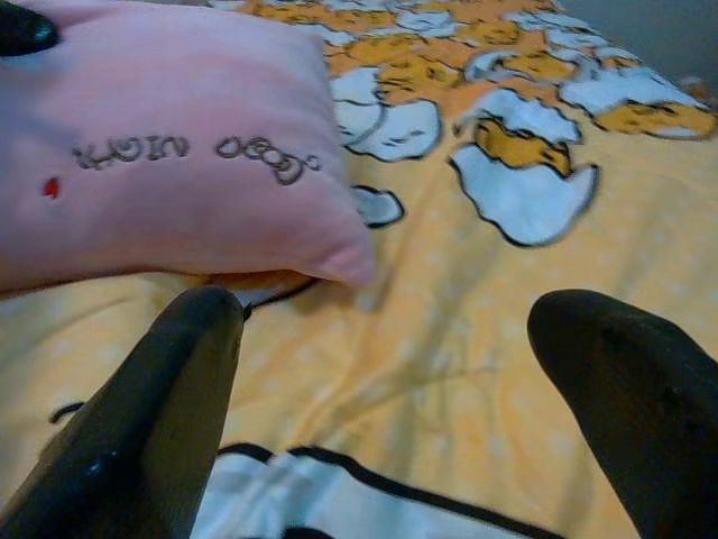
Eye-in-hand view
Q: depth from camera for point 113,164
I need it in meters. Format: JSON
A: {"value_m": 0.242}
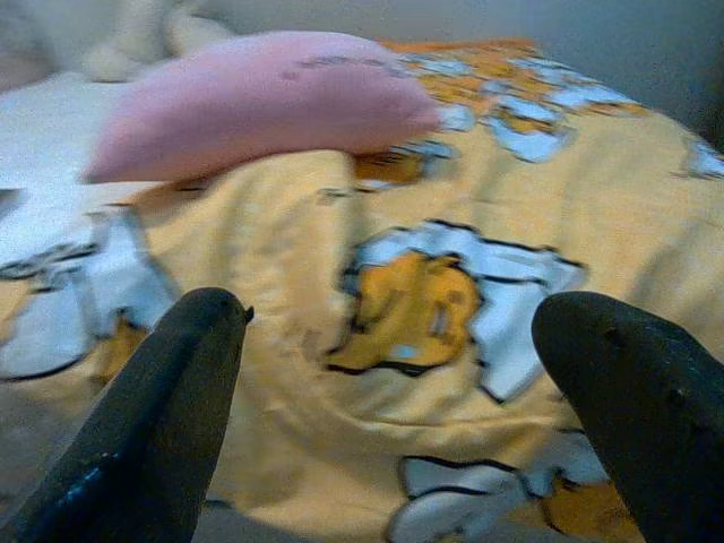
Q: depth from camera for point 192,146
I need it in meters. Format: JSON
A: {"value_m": 0.503}
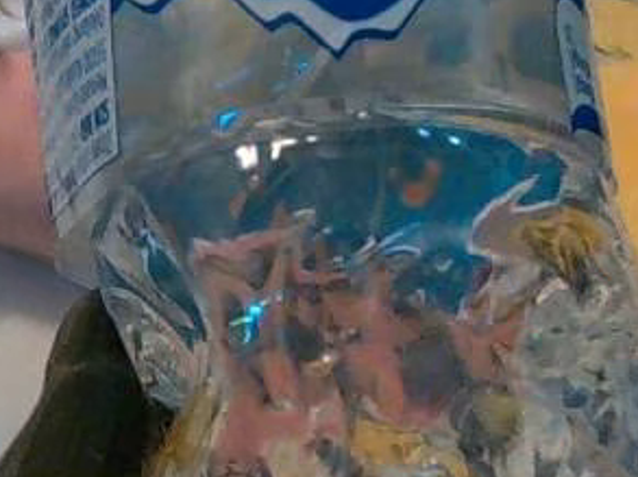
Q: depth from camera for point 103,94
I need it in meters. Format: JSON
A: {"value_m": 0.074}
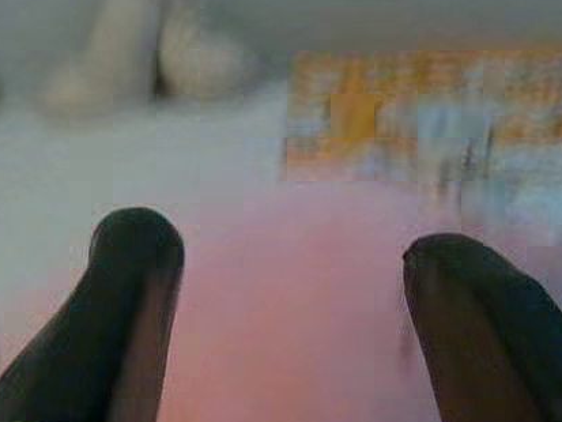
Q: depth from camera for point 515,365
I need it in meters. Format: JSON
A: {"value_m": 0.070}
